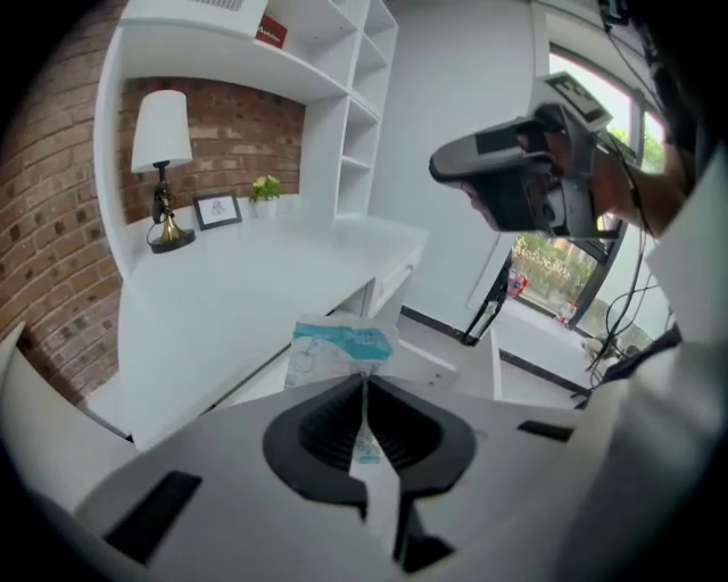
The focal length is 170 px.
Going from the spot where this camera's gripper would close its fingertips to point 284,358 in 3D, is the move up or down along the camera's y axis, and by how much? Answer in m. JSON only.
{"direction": "down", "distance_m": 0.067}

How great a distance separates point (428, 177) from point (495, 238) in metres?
0.570

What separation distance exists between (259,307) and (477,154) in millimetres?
285

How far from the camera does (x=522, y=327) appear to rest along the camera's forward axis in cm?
102.0

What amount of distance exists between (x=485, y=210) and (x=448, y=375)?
1.024 ft

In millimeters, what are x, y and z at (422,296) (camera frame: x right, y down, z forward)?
(453, 45, 1310)

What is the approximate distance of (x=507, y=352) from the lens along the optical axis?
113.8 cm

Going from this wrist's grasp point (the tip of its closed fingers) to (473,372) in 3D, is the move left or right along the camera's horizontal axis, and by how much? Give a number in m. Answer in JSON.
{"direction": "right", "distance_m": 0.175}

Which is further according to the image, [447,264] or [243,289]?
[447,264]

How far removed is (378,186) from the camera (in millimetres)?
1113

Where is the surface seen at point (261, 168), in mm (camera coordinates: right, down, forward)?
(-456, -536, 592)

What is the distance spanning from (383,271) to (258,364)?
0.311 m

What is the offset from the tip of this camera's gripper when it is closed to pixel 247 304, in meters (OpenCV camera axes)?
(-0.168, -0.035, 0.097)

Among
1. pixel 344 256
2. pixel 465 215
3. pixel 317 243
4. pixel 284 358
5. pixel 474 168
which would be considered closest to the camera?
pixel 474 168

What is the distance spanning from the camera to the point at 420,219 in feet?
3.557

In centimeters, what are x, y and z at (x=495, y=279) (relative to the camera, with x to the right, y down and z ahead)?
(87.4, -7.7, 98.9)

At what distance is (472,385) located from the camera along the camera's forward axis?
219mm

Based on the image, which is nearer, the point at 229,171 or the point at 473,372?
the point at 473,372

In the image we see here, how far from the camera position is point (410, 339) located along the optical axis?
1277mm

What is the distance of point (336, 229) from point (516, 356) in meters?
1.660

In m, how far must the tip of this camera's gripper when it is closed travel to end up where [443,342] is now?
1.360

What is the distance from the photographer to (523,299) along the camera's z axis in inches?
45.94

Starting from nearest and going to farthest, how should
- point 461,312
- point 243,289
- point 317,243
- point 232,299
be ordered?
point 232,299 → point 243,289 → point 317,243 → point 461,312

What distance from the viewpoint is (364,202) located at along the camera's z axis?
89.7 cm

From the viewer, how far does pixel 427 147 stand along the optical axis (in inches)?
33.70

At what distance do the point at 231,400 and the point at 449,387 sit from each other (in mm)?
403

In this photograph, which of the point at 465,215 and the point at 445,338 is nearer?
the point at 465,215
